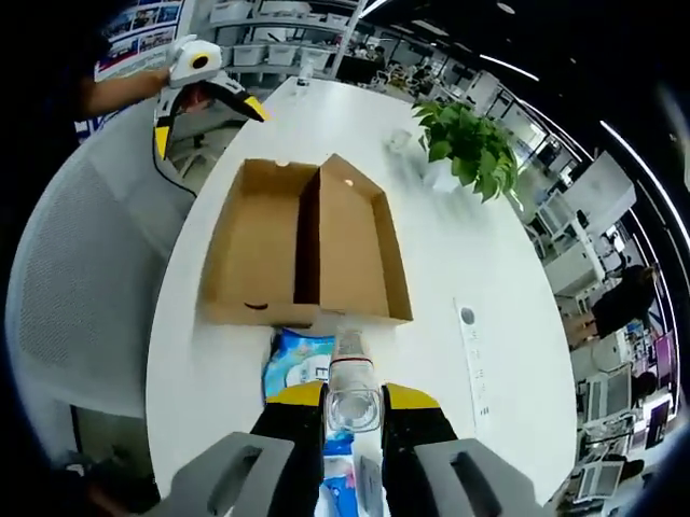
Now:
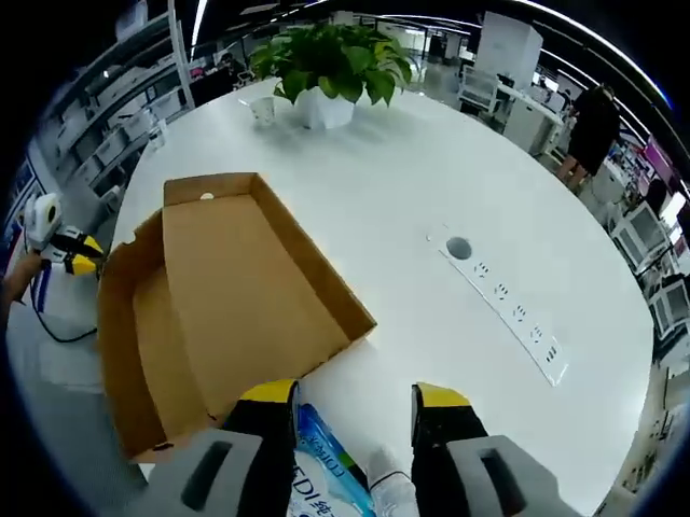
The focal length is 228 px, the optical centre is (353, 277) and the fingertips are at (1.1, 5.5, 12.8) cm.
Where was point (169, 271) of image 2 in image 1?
[320, 216]
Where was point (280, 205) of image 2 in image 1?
[391, 224]
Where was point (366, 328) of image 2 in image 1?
[404, 318]
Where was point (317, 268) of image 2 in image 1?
[396, 273]
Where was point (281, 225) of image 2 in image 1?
[385, 235]
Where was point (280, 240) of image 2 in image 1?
[378, 242]
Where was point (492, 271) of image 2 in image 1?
[478, 340]
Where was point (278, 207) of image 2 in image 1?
[389, 224]
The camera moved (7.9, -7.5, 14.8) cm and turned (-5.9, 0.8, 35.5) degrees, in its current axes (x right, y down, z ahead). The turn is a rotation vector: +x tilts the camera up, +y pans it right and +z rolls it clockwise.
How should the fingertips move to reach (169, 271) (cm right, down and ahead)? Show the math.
Match in image 1: (320, 216)
Lens distortion: too large to triangulate
Depth by eye ≈ 17.9 cm
Right of the camera ≈ -19.0 cm
Down from the camera ≈ -0.5 cm
From the fingertips = (right, down, depth) - fingertips = (-19.0, -0.5, 17.9) - (1.1, 5.5, 12.8) = (-20.1, -6.0, 5.1) cm
If I closed now, would that point be between the fingertips? no
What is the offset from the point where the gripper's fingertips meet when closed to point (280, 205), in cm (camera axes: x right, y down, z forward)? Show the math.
Match in image 1: (391, 224)
Lens distortion: too large to triangulate
Depth by eye ≈ 27.2 cm
Right of the camera ≈ -9.4 cm
Down from the camera ≈ -9.3 cm
From the fingertips = (right, down, depth) - fingertips = (-9.4, -9.3, 27.2) - (1.1, 5.5, 12.8) = (-10.5, -14.8, 14.4) cm
If I closed now, would that point be between the fingertips? no
